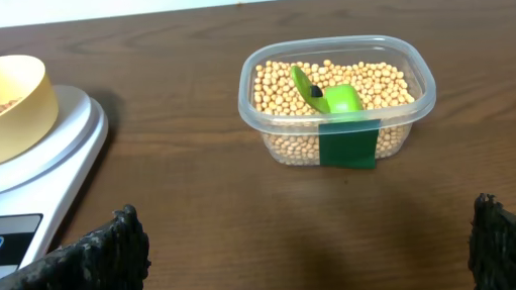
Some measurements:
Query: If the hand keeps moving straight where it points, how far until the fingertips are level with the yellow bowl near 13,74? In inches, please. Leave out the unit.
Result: 9.2
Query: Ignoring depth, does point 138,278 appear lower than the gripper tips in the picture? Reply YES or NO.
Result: YES
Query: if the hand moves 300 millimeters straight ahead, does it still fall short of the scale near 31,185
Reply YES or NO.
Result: NO
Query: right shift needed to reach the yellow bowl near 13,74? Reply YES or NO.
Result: NO
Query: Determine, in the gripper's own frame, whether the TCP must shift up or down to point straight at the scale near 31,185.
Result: down
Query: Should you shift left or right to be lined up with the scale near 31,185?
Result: left
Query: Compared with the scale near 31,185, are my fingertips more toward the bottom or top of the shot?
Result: bottom
